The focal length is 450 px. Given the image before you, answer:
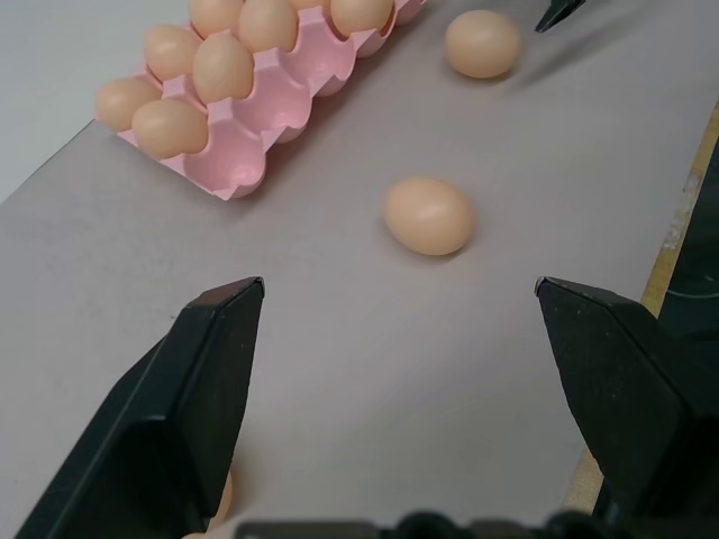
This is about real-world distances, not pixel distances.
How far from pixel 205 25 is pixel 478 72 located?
0.188 metres

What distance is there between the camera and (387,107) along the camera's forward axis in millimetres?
290

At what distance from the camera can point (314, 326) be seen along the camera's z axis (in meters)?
0.230

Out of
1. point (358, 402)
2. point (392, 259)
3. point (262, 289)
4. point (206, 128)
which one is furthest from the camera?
point (206, 128)

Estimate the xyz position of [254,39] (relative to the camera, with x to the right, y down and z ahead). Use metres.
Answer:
(-0.067, -0.150, 0.282)

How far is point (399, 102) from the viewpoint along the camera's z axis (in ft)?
0.952

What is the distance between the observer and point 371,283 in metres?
0.235

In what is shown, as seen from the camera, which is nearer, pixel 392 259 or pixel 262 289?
pixel 262 289

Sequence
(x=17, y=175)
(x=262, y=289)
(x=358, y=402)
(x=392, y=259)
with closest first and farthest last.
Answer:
1. (x=262, y=289)
2. (x=358, y=402)
3. (x=392, y=259)
4. (x=17, y=175)

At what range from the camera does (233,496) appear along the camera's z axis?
0.655ft

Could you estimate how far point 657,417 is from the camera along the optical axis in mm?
63

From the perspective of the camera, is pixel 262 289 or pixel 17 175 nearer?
pixel 262 289

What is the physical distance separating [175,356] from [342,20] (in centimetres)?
27.0

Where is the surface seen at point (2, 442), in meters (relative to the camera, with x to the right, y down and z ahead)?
(-0.189, 0.091, 0.231)

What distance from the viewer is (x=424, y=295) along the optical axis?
0.745ft

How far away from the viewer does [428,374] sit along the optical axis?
208mm

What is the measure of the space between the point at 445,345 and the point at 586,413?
0.132 m

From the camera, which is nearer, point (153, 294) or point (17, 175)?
point (153, 294)

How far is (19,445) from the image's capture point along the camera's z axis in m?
0.229

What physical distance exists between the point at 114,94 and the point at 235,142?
85mm

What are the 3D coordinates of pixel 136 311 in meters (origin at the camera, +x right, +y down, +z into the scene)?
(-0.128, 0.023, 0.252)

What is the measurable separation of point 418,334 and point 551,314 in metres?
0.124

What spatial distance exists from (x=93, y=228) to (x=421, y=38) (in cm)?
26.0
